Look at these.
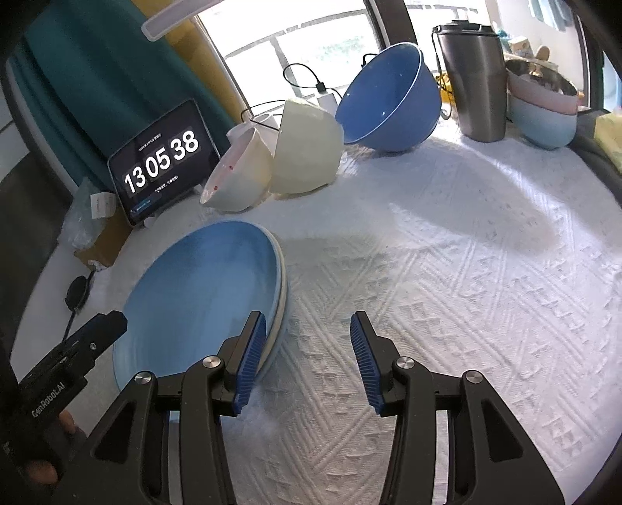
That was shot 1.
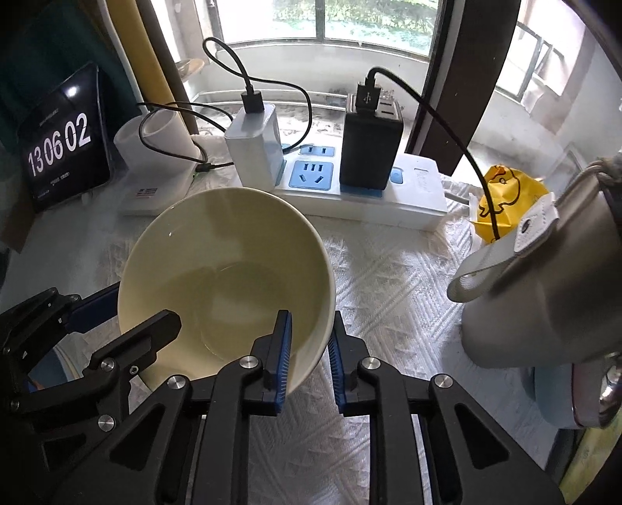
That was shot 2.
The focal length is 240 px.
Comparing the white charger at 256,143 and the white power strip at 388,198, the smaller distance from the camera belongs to the white charger.
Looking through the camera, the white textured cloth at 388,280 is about 0.18 m away.
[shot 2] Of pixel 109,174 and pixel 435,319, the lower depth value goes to pixel 435,319.
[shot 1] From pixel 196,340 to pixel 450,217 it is 0.25 m.
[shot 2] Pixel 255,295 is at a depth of 0.16 m.
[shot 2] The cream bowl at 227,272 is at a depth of 0.17 m.
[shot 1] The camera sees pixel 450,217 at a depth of 0.18 m.
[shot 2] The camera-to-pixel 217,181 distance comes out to 0.23 m.
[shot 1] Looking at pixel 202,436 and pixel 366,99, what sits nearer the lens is pixel 202,436.
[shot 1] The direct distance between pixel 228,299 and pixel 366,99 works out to 0.33 m.
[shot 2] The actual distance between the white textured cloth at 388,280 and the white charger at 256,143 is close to 0.14 m.
